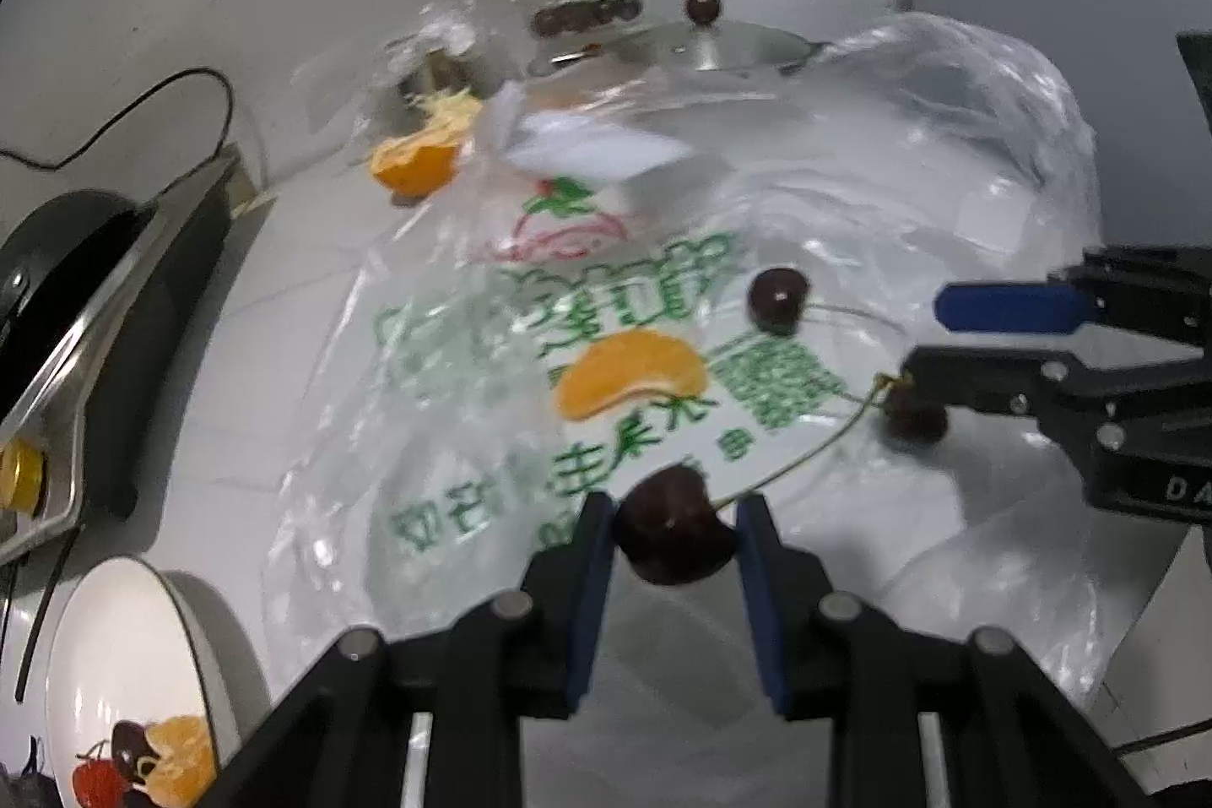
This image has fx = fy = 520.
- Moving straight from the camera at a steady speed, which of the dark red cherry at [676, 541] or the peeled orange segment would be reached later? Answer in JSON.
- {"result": "the peeled orange segment"}
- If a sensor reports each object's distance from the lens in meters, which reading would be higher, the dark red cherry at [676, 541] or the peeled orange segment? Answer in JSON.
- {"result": "the peeled orange segment"}
